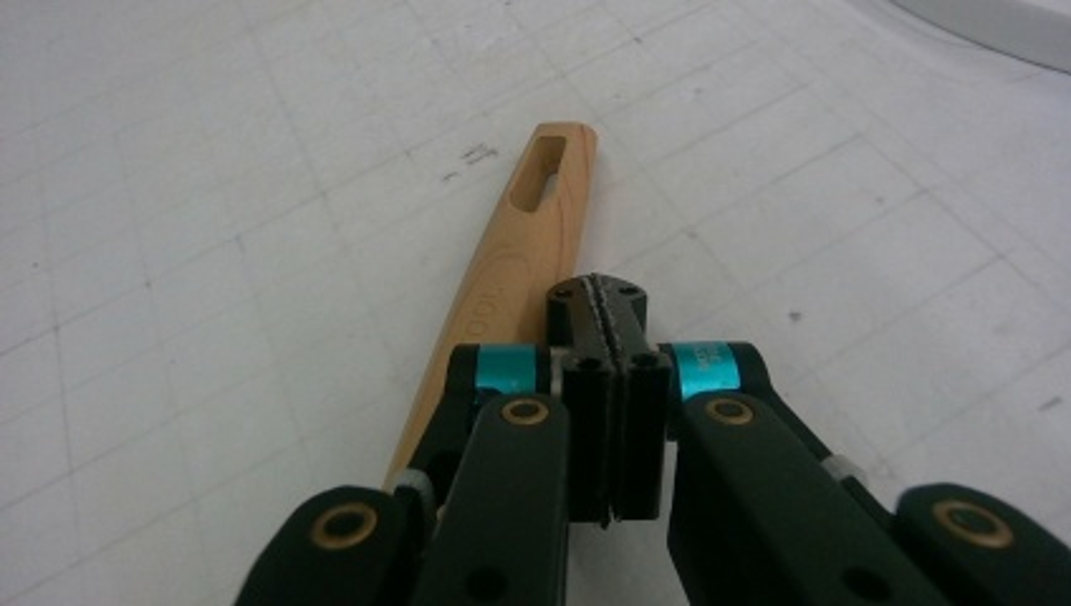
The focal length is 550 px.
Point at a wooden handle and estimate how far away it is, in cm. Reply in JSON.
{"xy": [521, 261], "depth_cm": 9.5}
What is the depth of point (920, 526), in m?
0.052
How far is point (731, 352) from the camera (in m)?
0.077
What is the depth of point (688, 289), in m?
0.115
